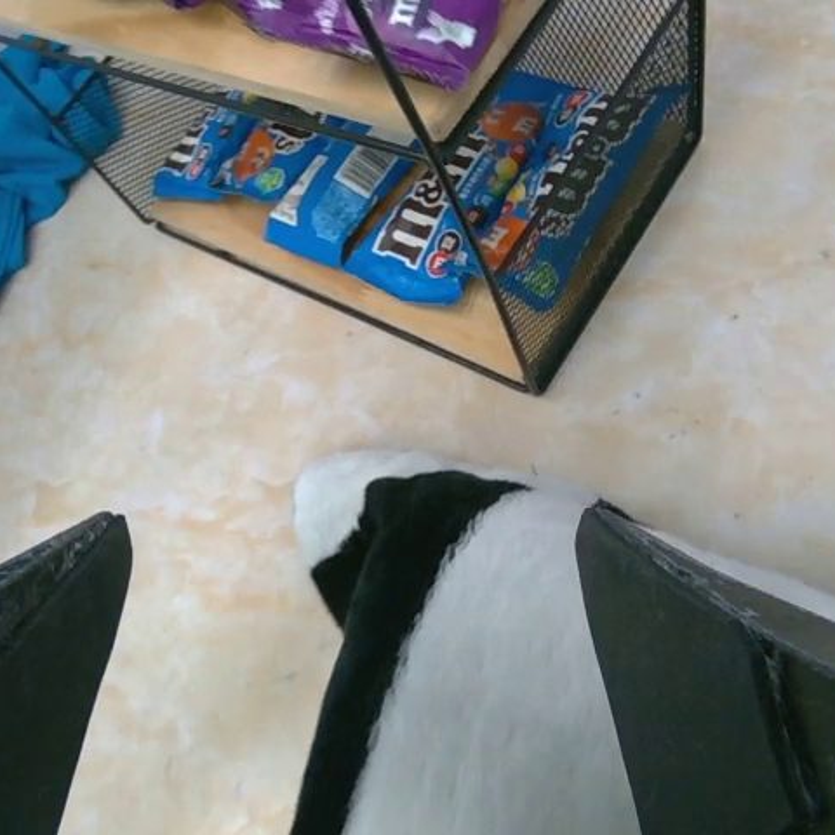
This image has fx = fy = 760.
jaw tip to the purple bag seen at (435,33) distance (mm): 142
